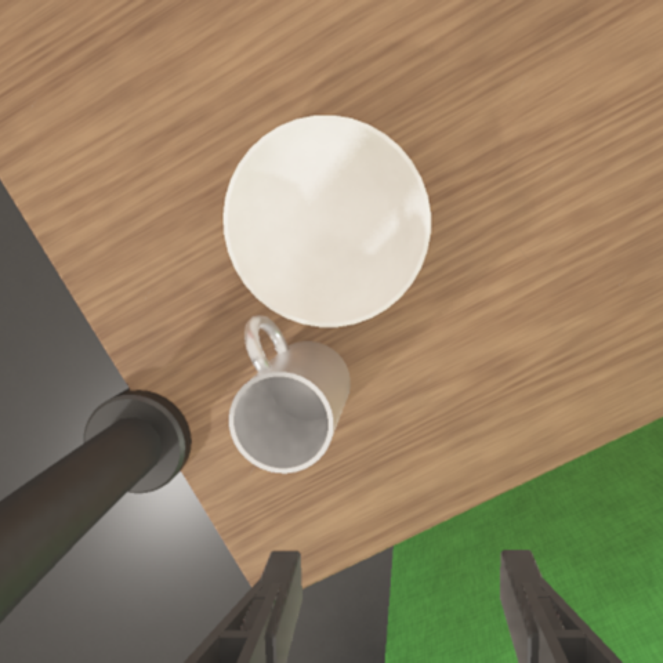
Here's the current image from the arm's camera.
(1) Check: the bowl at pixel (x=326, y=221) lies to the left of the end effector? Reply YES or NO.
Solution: YES
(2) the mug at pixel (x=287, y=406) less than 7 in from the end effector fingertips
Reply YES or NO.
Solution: NO
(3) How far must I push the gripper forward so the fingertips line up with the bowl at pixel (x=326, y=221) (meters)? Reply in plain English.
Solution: The bowl at pixel (x=326, y=221) lies ahead of the gripper tips, along the gripper axis, by 0.380 m.
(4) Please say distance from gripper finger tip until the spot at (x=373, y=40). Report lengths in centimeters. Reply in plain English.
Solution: The spot at (x=373, y=40) sits 44.6 cm from the gripper's fingertips.
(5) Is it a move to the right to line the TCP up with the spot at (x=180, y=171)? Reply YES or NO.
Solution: NO
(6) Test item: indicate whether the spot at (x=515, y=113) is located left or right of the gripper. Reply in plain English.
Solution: Horizontally, the spot at (x=515, y=113) is offset from the gripper to the right.
